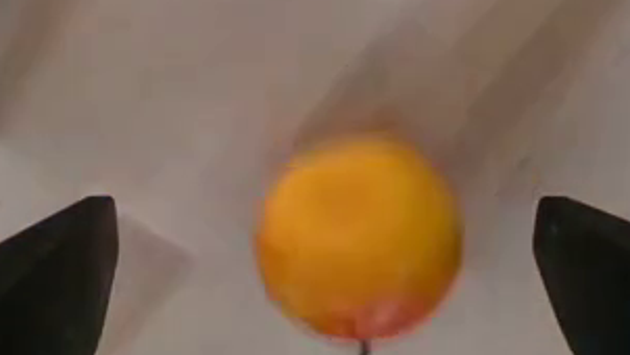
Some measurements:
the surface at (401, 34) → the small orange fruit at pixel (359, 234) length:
33 millimetres.
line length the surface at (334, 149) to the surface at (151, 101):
31 millimetres.
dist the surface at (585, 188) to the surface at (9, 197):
100 millimetres.
